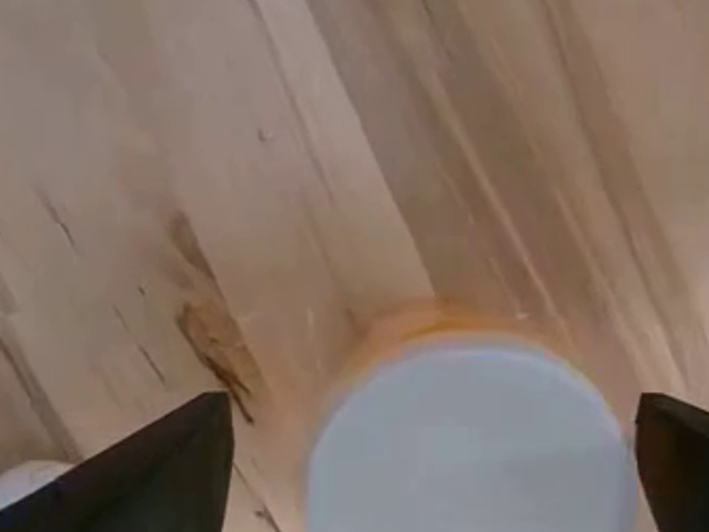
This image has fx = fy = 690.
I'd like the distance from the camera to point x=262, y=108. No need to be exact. approx. 16 centimeters
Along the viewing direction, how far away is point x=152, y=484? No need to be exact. approx. 8 centimeters
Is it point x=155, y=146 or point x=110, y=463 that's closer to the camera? point x=110, y=463
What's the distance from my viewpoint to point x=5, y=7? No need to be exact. approx. 16 centimeters
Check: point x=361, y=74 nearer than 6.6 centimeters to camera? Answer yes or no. no
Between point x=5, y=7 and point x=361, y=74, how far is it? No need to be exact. approx. 8 centimeters
